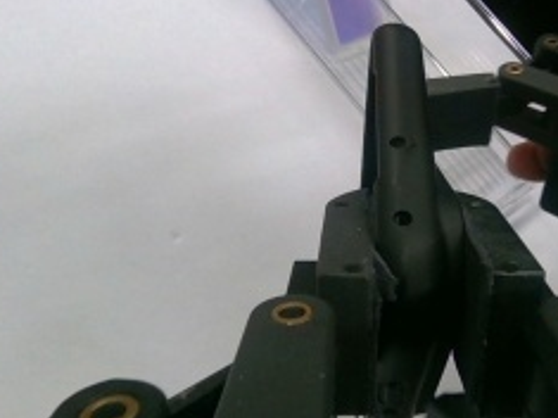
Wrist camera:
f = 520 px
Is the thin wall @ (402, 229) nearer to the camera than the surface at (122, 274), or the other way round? the thin wall @ (402, 229)
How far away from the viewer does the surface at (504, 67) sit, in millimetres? 159 mm
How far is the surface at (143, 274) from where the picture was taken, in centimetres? 26.0 cm
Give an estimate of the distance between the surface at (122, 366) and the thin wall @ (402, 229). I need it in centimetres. 19.0 cm
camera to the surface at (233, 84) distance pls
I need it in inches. 13.4 in
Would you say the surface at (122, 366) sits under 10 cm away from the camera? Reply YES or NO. NO
